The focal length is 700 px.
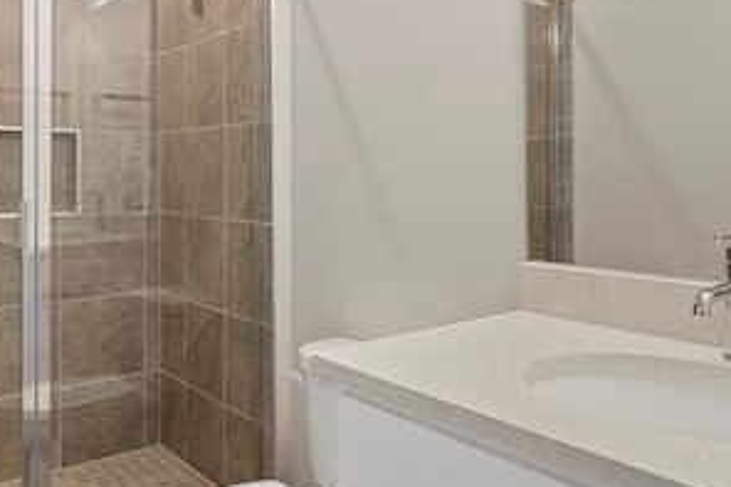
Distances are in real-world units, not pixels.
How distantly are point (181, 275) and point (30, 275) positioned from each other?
0.51 meters

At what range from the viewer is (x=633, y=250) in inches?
50.8

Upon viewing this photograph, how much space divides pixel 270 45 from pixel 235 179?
439 millimetres

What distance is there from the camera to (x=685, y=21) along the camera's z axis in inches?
47.4

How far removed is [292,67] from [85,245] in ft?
2.74

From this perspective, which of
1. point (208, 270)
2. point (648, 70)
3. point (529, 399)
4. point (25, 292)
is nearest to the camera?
point (529, 399)

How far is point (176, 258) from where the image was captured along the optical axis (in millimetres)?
2334

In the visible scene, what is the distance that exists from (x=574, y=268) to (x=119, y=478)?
5.57ft

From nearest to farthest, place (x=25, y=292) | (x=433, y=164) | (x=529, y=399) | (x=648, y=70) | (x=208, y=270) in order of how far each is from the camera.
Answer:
(x=529, y=399), (x=648, y=70), (x=433, y=164), (x=25, y=292), (x=208, y=270)

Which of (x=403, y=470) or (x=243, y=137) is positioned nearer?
(x=403, y=470)

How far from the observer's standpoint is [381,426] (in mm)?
1002

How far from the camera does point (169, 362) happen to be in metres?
2.42

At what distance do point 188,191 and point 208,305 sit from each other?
39 cm

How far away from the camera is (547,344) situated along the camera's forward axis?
3.86ft

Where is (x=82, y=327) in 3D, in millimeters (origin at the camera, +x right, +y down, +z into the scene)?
(-884, 256, 2196)

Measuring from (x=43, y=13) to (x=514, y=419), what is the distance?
178cm

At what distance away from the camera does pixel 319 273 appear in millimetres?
2051

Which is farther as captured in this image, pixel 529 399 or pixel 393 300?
pixel 393 300

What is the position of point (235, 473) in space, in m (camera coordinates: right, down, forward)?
(-0.42, 0.74, 2.33)

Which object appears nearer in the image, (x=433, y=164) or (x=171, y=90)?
(x=433, y=164)

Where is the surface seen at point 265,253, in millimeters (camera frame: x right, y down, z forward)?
(-312, 25, 2172)

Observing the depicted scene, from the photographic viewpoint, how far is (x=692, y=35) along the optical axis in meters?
1.19

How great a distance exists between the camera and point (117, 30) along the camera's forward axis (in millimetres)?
2108
